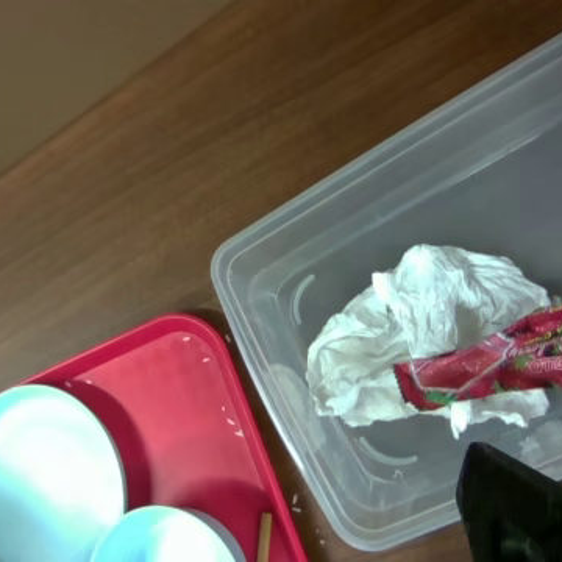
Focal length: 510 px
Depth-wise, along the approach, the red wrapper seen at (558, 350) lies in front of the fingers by 18.0 centimetres.
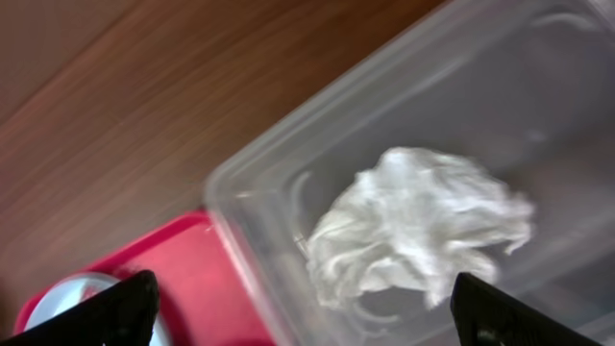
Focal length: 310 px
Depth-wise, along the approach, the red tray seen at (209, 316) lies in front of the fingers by 14.5 centimetres.
